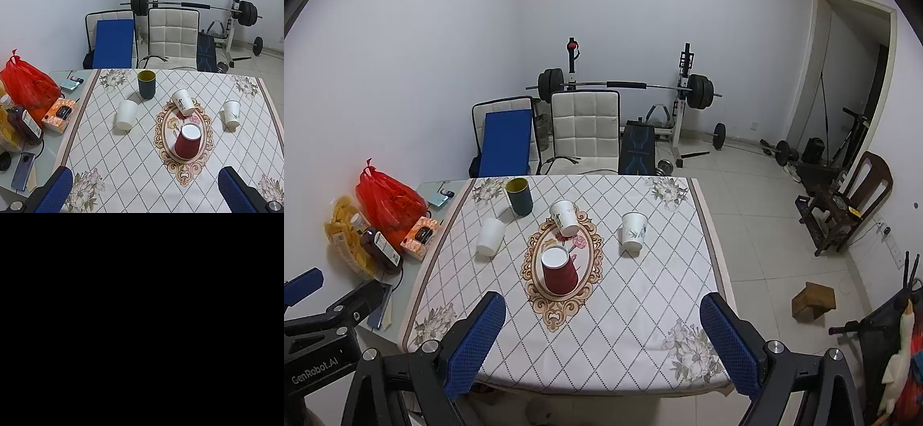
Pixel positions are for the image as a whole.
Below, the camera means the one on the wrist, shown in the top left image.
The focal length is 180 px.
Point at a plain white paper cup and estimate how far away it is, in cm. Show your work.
Pixel: (126, 115)
Edges: (124, 130), (128, 99)
Span in pixels = √((128 − 124)² + (130 − 99)²) = 31 px
Physical span ≈ 11.3 cm
Distance from the camera = focal length × physical span / span in pixels = 180 × 11.3 / 31 = 65.6 cm
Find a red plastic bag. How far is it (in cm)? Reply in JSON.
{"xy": [28, 86], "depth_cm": 61.4}
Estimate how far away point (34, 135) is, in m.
0.594
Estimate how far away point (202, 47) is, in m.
1.979
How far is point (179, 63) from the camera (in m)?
1.406
